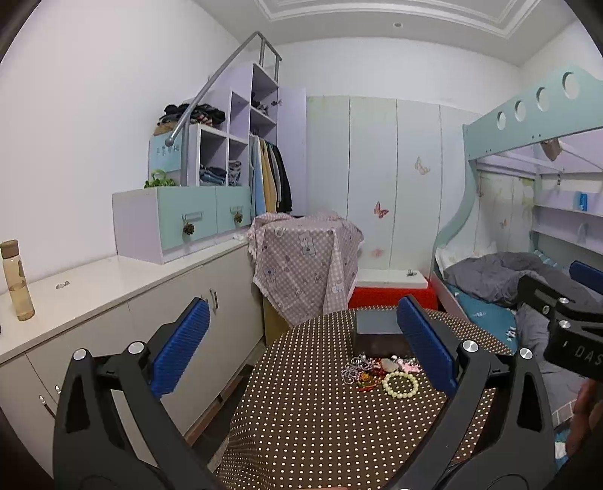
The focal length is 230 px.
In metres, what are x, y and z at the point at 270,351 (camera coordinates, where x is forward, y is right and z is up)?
(0.436, -0.066, -0.244)

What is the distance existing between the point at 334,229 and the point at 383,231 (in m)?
0.790

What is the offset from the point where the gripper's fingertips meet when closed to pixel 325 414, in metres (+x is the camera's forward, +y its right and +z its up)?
(0.140, 0.035, -0.238)

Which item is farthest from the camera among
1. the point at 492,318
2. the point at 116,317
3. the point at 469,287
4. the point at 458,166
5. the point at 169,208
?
the point at 458,166

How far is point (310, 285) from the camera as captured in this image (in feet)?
4.031

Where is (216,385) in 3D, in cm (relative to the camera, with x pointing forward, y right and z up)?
(88.5, -41.3, -72.7)

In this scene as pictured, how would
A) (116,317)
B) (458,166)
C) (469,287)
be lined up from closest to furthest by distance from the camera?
(116,317) → (469,287) → (458,166)

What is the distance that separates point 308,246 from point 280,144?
0.996 meters

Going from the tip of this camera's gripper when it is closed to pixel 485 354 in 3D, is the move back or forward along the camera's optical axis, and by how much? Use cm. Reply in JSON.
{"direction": "back", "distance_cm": 7.6}

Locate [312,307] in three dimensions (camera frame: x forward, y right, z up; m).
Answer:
(1.231, 0.055, -0.406)

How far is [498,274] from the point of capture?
3.678 feet

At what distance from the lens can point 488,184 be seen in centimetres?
150.5

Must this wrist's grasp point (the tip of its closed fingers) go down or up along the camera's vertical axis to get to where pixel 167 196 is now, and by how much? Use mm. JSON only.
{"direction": "up", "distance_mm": 173}

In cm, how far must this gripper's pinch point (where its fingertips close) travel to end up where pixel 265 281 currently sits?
121.3

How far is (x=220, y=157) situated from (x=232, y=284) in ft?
2.182

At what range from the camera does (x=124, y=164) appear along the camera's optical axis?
2.796ft

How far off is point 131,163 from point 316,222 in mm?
1116

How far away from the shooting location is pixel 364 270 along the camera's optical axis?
1.856 metres

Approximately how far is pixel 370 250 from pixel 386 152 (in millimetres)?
812

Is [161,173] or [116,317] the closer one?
[116,317]

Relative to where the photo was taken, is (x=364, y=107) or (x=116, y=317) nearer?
(x=116, y=317)

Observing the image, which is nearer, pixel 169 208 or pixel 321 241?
pixel 169 208

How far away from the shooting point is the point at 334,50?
1626 mm

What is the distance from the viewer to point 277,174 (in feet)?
5.304

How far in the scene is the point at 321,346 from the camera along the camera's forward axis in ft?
1.493

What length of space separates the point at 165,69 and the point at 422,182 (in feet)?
6.540

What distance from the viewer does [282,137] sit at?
178.1 cm
